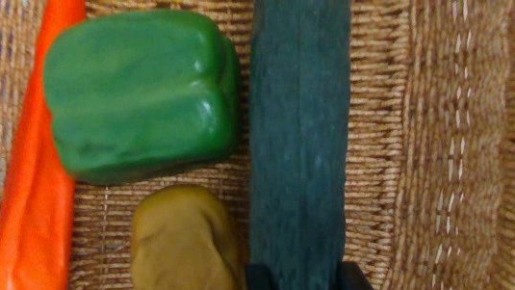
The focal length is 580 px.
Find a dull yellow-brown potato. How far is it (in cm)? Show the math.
Pixel: (183, 254)
Edge pixels: (131, 266), (238, 247)
Size in the image = sqrt((238 - 131)^2 + (266 - 247)^2) = 109 px
True size: about 4.5 cm
Distance from the camera = focal length * true size / size in the image = 580 * 4.5 / 109 = 23.9 cm
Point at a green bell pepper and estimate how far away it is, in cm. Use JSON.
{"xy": [141, 92], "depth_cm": 23.5}
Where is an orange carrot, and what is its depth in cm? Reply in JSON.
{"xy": [35, 202], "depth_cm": 26.4}
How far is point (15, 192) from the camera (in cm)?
26.6
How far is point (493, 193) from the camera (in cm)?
20.8
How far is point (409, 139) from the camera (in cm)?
25.3
